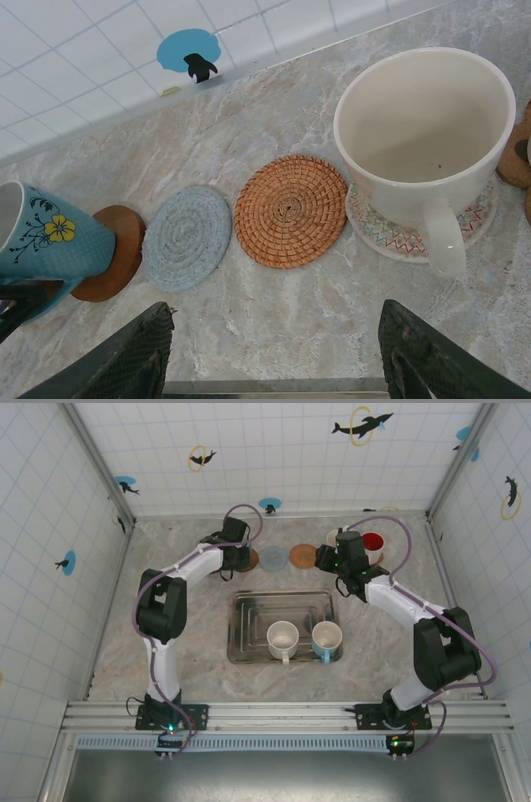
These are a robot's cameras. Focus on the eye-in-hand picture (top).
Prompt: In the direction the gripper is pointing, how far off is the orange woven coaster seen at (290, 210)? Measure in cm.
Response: In the gripper's forward direction, the gap from the tips to the orange woven coaster seen at (290, 210) measures 18.3 centimetres.

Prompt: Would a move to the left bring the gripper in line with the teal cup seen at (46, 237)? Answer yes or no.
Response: Yes

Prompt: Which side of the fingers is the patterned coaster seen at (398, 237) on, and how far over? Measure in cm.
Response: The side-to-side move that centers the gripper on the patterned coaster seen at (398, 237) is 9.1 centimetres to the right.

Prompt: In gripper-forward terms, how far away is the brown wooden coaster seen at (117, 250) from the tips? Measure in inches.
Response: Measured along the approach axis, the fingertips are short of the brown wooden coaster seen at (117, 250) by 8.5 inches.

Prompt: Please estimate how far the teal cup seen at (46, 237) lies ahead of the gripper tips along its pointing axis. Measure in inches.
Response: In the pointing direction, the distance still to close between the jaws and the teal cup seen at (46, 237) is 6.1 inches.

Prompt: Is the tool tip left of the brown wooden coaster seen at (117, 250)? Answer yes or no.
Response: No

